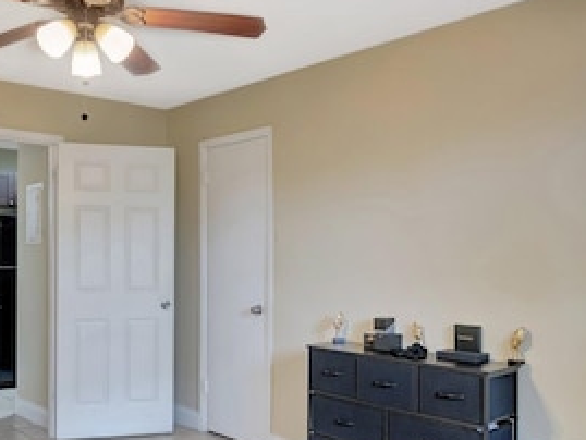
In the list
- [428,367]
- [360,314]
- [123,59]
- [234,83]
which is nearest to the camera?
[123,59]

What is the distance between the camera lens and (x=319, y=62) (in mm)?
3895

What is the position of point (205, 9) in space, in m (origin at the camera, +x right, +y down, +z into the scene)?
(-0.43, -0.98, 2.99)

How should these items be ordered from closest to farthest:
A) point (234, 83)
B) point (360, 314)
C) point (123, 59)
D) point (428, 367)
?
1. point (123, 59)
2. point (428, 367)
3. point (360, 314)
4. point (234, 83)

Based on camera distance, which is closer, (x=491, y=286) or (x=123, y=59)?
(x=123, y=59)

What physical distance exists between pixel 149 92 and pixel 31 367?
90.4 inches

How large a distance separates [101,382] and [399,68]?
2.80 m

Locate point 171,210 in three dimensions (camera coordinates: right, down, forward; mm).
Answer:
(-912, -67, 4544)

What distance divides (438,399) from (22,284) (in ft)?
11.1

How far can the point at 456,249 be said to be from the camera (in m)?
3.27

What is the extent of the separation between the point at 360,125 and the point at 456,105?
58 centimetres

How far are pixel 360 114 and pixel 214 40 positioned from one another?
93cm

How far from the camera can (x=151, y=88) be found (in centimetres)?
433

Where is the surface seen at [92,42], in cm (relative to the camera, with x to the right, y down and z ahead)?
(-79, -68, 240)

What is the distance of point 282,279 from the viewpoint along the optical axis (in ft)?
13.2

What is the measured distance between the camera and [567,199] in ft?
9.63

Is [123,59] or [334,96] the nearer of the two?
[123,59]

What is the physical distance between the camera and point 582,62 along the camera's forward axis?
9.61 ft

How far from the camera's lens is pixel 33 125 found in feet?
13.6

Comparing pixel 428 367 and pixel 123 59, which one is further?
pixel 428 367

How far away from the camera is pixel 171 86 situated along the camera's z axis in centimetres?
427

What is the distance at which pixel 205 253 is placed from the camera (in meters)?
4.55

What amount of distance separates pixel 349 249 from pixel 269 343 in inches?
34.6
